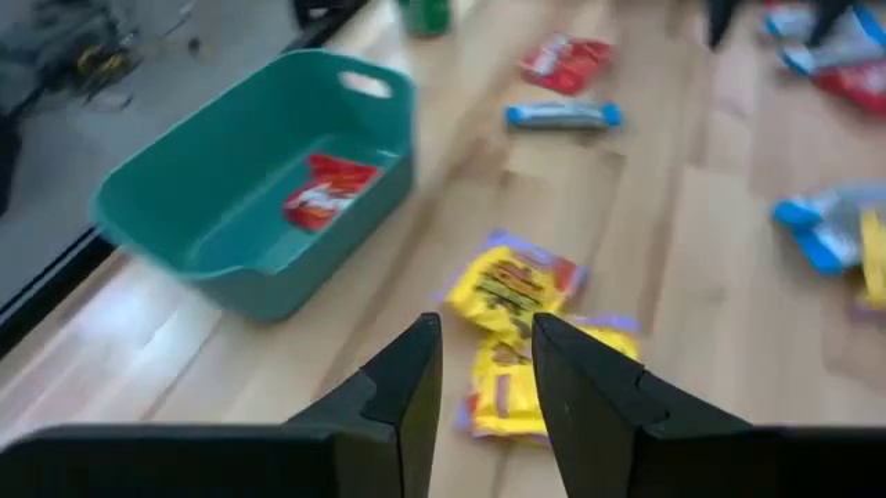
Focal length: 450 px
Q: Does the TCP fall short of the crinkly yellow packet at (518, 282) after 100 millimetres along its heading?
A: Yes.
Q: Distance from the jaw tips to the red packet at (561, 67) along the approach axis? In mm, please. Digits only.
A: 375
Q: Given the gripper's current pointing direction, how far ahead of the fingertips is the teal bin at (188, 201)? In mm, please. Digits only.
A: 236
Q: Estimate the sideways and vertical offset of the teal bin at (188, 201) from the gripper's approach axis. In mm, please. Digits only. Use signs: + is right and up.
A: [-208, -23]
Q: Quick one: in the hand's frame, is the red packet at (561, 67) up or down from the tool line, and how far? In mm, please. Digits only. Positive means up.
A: 77
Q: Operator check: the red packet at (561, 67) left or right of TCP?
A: right
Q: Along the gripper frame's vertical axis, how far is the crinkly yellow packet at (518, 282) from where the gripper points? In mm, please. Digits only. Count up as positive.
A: -56
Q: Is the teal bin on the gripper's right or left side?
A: left
